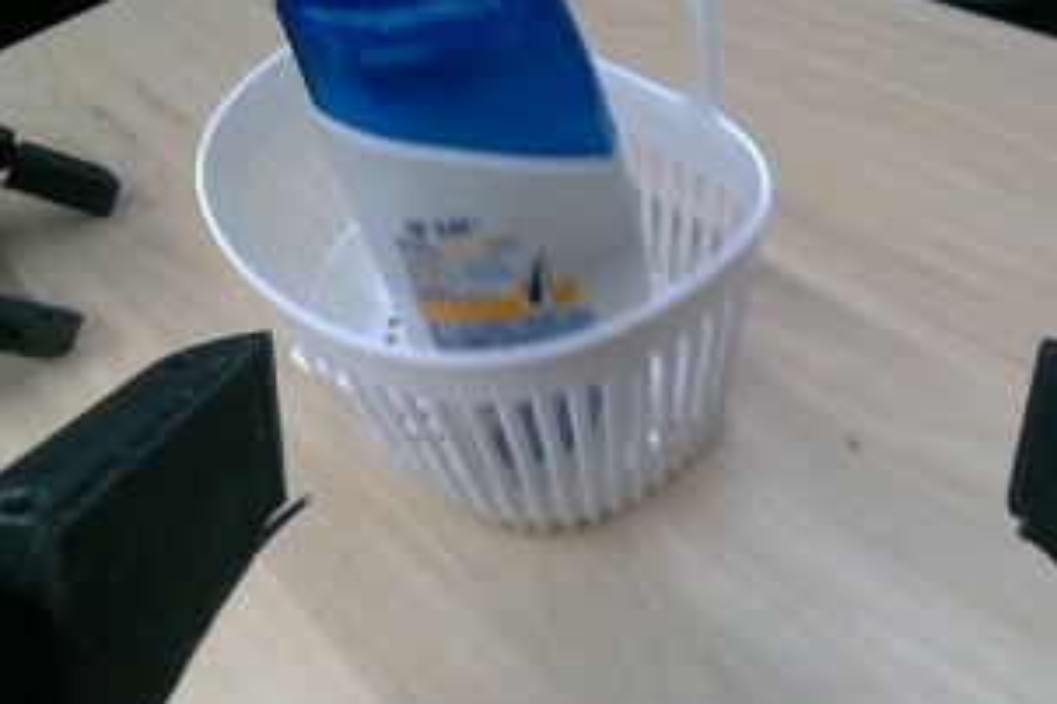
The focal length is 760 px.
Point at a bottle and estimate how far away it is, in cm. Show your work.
Position in the image: (474, 166)
Endpoints: (338, 175), (599, 83)
Size in pixels = √((599 - 338)² + (175 - 83)²) = 277 px
Physical size ≈ 5.0 cm
Distance = focal length · physical size / size in pixels = 760 · 5.0 / 277 = 13.7 cm
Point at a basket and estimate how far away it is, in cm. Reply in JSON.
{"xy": [530, 408], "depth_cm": 17.7}
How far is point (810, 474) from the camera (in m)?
0.24
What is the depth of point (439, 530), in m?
0.24
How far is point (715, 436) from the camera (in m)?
0.25
